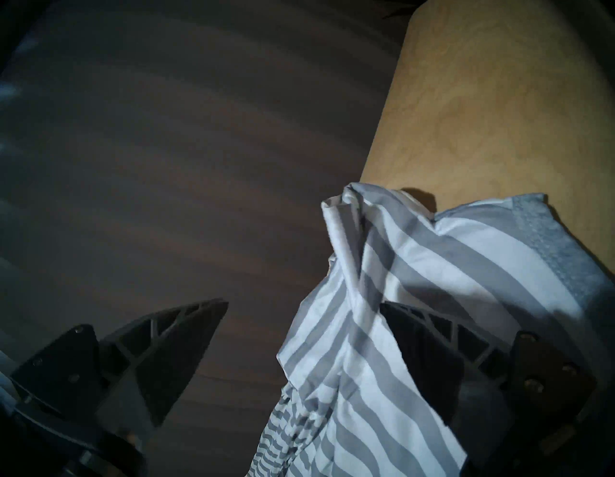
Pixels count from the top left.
How long would a straight line from the surface at [120, 162] to the bunched sleeve at pixel [416, 266] be?
Options: 84 centimeters | 53 centimeters | 134 centimeters
84 centimeters
How long would a straight line from the surface at [356, 146] to the surface at [193, 314] be?
Options: 83 centimeters | 44 centimeters
83 centimeters
How long would a straight line from the surface at [152, 290] to the surface at [499, 416] be?
Options: 237 centimeters | 92 centimeters | 381 centimeters | 147 centimeters
92 centimeters
How long would a straight line from the surface at [202, 293] to the surface at [369, 274] be?
Options: 76 centimeters | 36 centimeters
76 centimeters
Say whether the surface at [120, 162] sits closer to the lens than the bunched sleeve at pixel [416, 266] does.
Options: Yes | No
No
i need the depth for the surface at [356, 146]
Options: 80 centimeters | 46 centimeters | 139 centimeters
80 centimeters
What's the distance from my viewpoint to the surface at [152, 290]?
Options: 75 centimeters | 160 centimeters
75 centimeters
